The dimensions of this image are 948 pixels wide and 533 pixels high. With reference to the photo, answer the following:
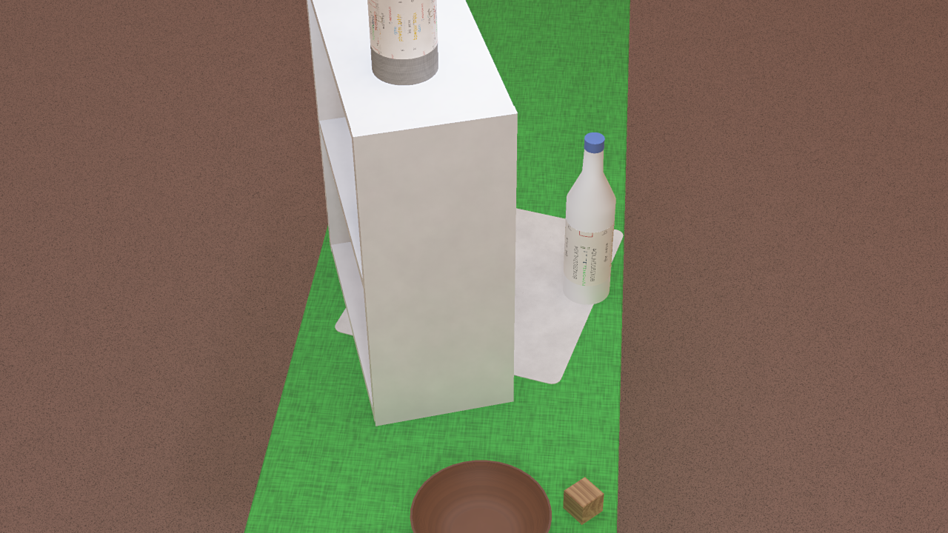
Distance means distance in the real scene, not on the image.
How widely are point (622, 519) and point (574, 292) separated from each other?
2.407 feet

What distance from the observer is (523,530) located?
1.951 m

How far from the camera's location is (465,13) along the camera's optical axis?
6.519 feet

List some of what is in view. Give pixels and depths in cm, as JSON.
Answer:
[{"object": "bottle", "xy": [589, 229], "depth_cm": 220.2}]

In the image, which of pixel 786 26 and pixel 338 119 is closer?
pixel 338 119

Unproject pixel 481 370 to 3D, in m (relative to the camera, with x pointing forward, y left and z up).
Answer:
(2.085, -0.011, -0.151)

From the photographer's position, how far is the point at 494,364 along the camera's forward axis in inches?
82.01

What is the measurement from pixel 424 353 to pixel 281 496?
0.928ft

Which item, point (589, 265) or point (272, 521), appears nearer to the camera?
point (272, 521)

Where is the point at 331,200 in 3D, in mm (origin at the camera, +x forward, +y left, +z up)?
(2337, 232, 108)

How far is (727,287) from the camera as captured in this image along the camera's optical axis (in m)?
3.369

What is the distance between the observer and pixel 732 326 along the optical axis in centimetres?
326.8

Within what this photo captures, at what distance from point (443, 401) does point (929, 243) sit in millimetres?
1811

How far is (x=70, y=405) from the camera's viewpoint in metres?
3.098

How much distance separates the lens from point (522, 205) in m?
2.502

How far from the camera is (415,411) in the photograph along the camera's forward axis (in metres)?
2.107

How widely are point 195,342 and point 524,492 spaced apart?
57.10 inches

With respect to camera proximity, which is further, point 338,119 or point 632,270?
point 632,270
